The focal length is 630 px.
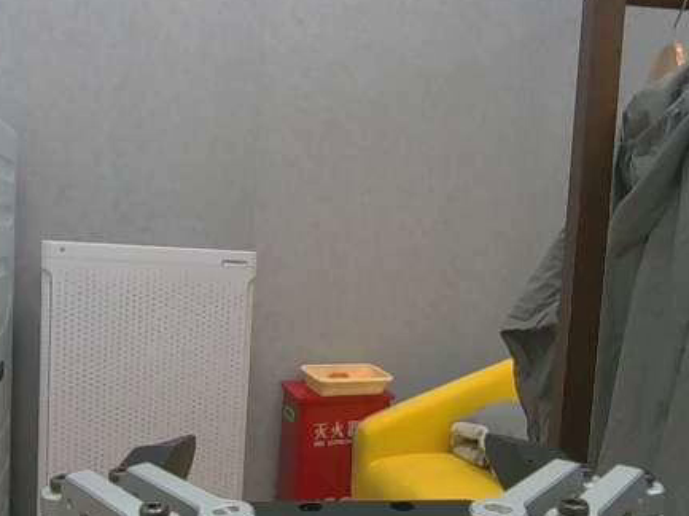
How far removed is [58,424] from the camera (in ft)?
5.20

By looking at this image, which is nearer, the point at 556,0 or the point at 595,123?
the point at 595,123

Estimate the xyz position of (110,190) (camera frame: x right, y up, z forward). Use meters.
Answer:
(-0.750, 0.216, 1.981)

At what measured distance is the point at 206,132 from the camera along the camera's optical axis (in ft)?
6.86

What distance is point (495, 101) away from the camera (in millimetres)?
2513

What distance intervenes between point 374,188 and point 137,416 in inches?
46.24

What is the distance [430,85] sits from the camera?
240.2cm

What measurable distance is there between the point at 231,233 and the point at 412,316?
0.77 meters

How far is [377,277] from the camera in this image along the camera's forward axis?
2.36m

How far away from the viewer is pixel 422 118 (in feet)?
7.86

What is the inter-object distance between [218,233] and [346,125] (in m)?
0.60

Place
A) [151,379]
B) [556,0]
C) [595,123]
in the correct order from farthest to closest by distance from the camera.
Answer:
[556,0], [151,379], [595,123]

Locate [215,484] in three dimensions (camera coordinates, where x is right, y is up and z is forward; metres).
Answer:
(-0.358, -0.627, 1.676)

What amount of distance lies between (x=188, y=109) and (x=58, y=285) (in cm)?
77.6

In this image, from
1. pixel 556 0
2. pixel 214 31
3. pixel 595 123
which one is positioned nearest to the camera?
pixel 595 123

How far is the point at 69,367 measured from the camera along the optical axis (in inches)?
62.60

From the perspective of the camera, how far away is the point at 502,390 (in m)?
2.09

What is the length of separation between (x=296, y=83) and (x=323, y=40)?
7.15 inches

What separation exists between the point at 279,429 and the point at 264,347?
0.997ft

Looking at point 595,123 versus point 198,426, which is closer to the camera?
point 595,123

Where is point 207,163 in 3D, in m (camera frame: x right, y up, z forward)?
(-0.460, 0.315, 2.098)

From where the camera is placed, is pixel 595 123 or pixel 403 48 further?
pixel 403 48

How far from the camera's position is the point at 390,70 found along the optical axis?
7.662ft
